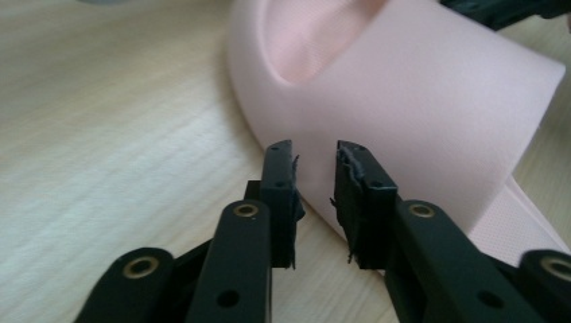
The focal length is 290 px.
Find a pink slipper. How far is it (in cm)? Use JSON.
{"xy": [381, 74], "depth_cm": 11.3}
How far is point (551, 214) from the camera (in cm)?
21.1
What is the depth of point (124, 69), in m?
0.14
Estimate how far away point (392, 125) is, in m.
0.11
